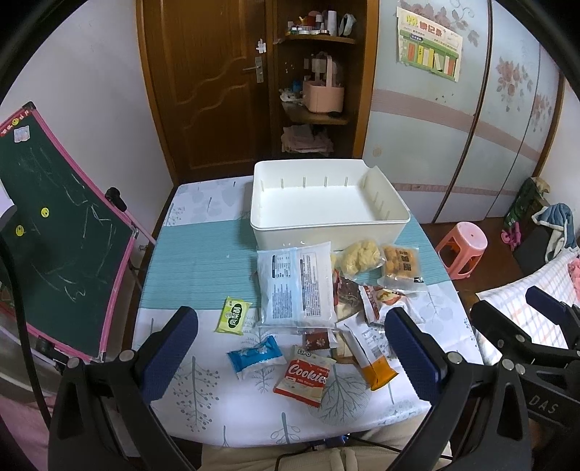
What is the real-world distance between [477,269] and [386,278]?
1.459 meters

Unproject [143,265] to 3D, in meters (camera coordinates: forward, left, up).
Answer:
(1.178, 0.903, -0.125)

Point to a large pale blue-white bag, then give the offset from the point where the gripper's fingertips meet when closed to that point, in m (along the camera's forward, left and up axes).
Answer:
(295, 286), offset (0.220, -0.013, -0.031)

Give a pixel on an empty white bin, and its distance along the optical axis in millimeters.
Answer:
(328, 225), 386 millimeters

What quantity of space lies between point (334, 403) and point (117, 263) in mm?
728

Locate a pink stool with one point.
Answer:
(462,250)

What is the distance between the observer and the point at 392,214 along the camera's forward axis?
46.6 centimetres

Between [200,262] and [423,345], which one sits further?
[200,262]

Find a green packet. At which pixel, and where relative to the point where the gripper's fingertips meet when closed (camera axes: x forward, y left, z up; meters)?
(234, 315), offset (0.220, 0.089, -0.082)

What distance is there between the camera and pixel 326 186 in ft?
1.977

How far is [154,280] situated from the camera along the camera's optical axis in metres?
0.410

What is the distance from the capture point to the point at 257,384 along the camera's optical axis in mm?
291

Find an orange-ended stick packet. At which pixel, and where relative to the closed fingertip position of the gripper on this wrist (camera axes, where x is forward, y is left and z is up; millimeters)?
(373, 362), offset (153, -129, -141)

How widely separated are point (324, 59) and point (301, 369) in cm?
116.7

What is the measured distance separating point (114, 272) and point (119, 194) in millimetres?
279

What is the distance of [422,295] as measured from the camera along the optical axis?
1.249 ft

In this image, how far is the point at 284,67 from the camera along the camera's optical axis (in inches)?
43.73

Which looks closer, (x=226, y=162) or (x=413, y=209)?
(x=413, y=209)

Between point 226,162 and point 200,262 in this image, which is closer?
point 200,262

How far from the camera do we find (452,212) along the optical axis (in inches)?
54.95

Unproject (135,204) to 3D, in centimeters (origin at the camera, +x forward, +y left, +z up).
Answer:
(113.1, 94.5, 25.1)

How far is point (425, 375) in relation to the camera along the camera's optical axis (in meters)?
0.062

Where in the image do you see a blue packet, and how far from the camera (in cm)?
[256, 357], 29.8 cm
